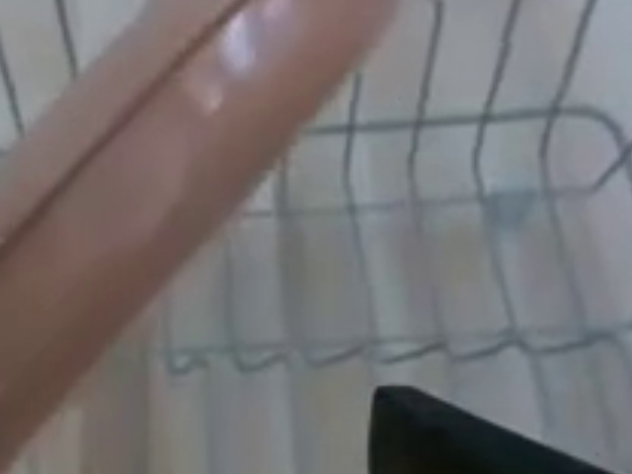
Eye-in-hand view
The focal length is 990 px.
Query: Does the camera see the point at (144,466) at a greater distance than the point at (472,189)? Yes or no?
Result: no
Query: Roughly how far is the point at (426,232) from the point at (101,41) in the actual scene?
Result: Around 187 millimetres, point to point.
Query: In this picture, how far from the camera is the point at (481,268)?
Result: Around 443 millimetres.
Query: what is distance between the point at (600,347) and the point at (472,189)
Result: The distance is about 84 millimetres.
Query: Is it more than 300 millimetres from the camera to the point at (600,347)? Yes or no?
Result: yes
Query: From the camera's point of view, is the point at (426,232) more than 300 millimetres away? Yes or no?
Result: yes
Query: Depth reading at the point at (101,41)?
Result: I'd say 493 millimetres.
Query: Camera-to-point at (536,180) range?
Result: It's about 466 millimetres away.
